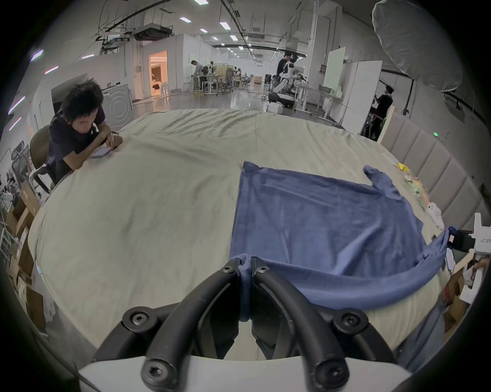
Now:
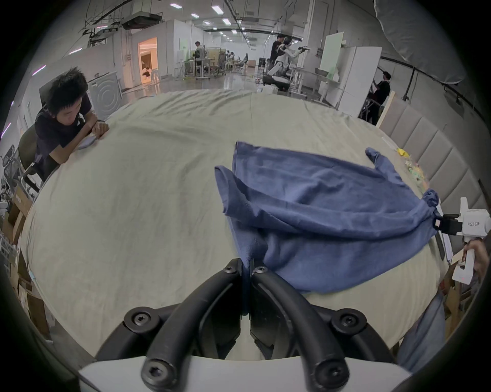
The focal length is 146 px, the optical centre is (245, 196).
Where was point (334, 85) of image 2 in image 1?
[338, 101]
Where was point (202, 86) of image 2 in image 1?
[210, 103]
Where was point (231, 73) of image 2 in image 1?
[238, 89]
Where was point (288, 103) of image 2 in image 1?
[291, 124]
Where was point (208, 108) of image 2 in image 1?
[217, 129]
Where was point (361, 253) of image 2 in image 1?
[352, 264]
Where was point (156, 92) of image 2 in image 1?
[166, 106]
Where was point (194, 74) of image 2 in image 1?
[203, 90]
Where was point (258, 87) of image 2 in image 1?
[264, 105]
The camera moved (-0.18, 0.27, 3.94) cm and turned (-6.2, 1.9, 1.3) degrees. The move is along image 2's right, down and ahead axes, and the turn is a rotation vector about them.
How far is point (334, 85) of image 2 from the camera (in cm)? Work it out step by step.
Match in image 1: (338, 101)
Lens distortion: too large to triangulate
Estimated depth ≈ 251.2 cm
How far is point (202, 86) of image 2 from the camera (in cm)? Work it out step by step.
Match in image 1: (210, 103)
Lens distortion: too large to triangulate
Estimated depth ≈ 291.9 cm
